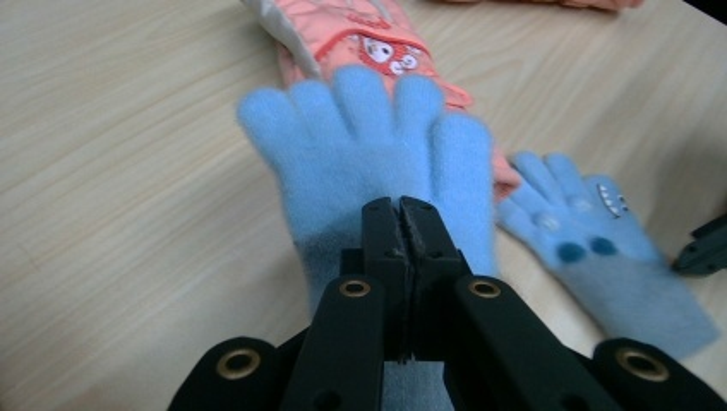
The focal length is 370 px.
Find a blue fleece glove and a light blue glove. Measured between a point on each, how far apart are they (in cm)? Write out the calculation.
Blue fleece glove: pixel (566, 214), depth ≈ 21.8 cm
Light blue glove: pixel (357, 146), depth ≈ 13.7 cm
Offset across the image ≈ 12.5 cm
Depth offset = 21.8 − 13.7 = 8.1 cm
Total distance = √(offset across the image² + depth offset²) = √(12.5² + 8.1²) = 14.9 cm
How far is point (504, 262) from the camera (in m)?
0.21
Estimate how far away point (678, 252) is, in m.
0.23
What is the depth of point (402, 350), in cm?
8.2
